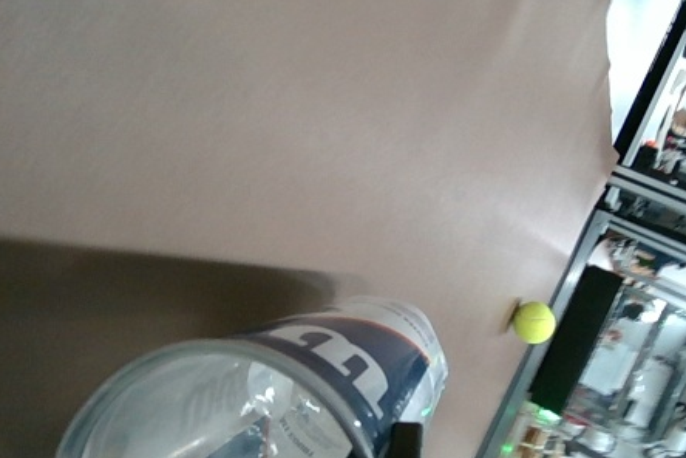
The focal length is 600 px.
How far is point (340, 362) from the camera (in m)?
0.153
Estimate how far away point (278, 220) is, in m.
0.248
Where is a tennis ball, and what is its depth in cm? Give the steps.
Position in the image: (532, 322)
Edges: (524, 303), (542, 340)
Apparent size = sqrt((542 - 524)**2 + (340 - 303)**2) = 41 px
Real size ~ 7.1 cm
Depth = focal length * real size / apparent size = 600 * 7.1 / 41 = 103.9 cm
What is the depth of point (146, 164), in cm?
17.3
